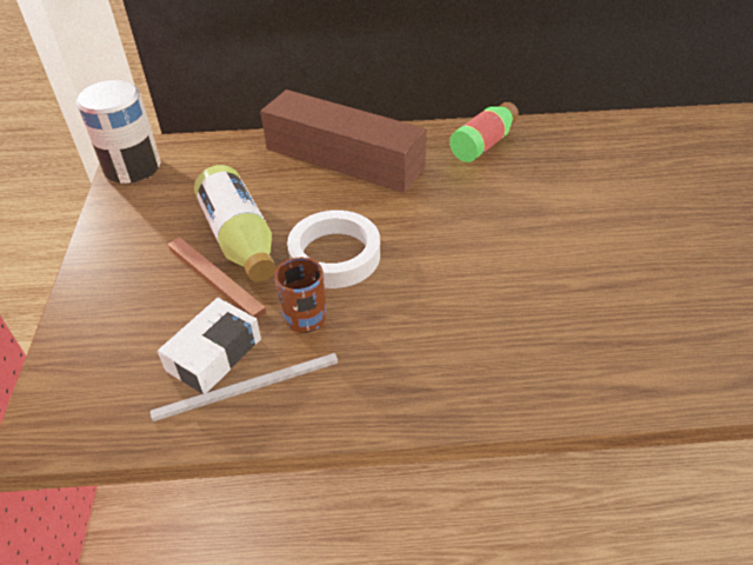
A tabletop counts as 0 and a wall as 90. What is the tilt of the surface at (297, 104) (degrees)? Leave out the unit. 0
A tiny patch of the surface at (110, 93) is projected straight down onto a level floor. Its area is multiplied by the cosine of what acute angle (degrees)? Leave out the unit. 0
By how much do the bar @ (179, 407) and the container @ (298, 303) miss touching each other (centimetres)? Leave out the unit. 3.8
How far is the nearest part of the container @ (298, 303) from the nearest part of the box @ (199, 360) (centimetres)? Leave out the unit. 2.8
